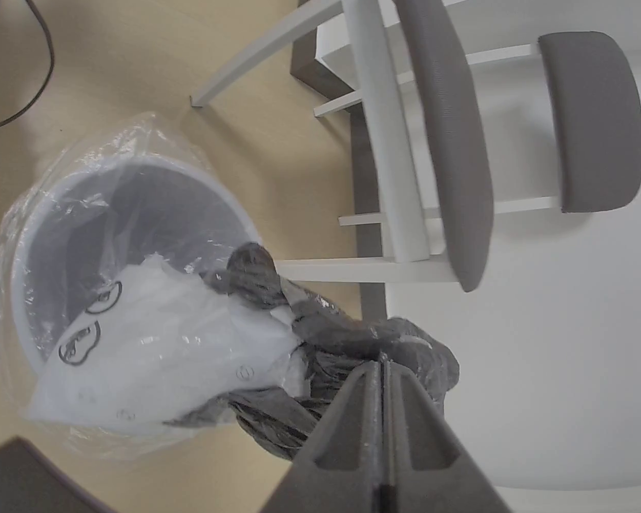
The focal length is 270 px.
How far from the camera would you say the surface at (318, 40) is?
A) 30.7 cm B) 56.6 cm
B
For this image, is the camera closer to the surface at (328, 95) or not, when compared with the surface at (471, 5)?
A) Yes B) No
B
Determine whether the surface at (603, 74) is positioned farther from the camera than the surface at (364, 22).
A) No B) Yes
B
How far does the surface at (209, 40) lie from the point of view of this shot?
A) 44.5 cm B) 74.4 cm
A
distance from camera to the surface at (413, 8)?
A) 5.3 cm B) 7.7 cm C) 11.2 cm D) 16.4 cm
D
